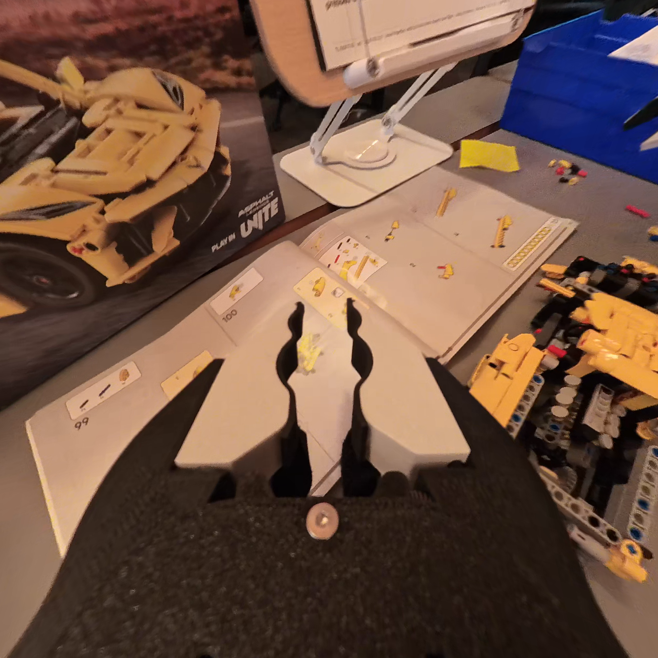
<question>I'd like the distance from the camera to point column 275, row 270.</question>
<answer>Along the camera's viewing axis, point column 275, row 270 is 26.6 centimetres out.</answer>
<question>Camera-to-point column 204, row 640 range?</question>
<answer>From the lens, point column 204, row 640 is about 3.8 centimetres away.</answer>
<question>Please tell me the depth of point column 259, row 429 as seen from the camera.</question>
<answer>From where the picture was taken, point column 259, row 429 is about 7.0 centimetres away.</answer>
